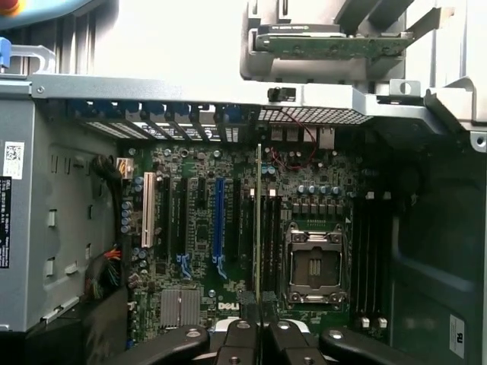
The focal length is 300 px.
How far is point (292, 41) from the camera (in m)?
0.31
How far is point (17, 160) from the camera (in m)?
0.21
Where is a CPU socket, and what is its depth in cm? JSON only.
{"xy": [315, 252], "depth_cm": 35.6}
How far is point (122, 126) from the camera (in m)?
0.28
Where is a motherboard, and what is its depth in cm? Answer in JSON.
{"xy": [224, 220], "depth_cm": 35.7}
